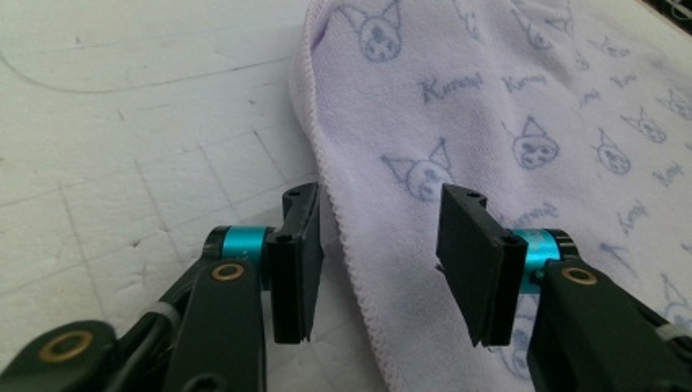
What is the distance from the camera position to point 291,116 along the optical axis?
134 mm

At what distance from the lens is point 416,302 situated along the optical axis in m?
0.093

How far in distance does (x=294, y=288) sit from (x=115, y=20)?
5.42 inches

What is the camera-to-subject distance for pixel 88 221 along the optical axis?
9.6cm

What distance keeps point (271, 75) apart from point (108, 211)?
80 mm

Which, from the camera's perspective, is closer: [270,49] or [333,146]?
[333,146]

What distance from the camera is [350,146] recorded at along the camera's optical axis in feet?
0.397

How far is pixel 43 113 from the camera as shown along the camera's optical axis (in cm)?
10.9

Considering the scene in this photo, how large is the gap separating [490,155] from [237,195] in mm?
96

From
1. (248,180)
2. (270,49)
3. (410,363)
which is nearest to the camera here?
(410,363)

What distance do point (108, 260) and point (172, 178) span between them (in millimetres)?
29

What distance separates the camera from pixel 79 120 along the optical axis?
0.111m

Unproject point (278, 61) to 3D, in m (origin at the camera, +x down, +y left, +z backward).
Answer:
(-0.058, 0.029, -0.152)

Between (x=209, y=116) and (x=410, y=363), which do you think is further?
(x=209, y=116)

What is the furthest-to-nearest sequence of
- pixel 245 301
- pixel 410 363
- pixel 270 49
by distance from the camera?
pixel 270 49 → pixel 410 363 → pixel 245 301

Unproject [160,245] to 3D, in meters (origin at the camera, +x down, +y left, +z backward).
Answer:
(0.014, 0.052, -0.098)

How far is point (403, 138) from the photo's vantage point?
0.131 metres

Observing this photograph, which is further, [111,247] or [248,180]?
[248,180]

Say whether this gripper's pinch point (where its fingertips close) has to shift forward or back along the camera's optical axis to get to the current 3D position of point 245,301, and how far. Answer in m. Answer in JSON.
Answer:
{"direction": "back", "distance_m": 0.052}

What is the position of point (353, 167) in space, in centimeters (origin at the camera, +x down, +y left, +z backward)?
(-0.9, -0.2, -11.4)

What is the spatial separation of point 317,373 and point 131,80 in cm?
11.6

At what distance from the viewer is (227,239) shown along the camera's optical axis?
0.252 ft

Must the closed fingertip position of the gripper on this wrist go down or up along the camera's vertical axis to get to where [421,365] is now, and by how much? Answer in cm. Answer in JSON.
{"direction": "down", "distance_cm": 3.3}

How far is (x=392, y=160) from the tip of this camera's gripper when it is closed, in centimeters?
2.2

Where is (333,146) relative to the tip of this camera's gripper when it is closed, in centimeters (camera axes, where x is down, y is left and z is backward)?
(-2.4, 1.4, -0.4)

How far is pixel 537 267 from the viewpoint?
2.92 inches

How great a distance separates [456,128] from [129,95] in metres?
0.120
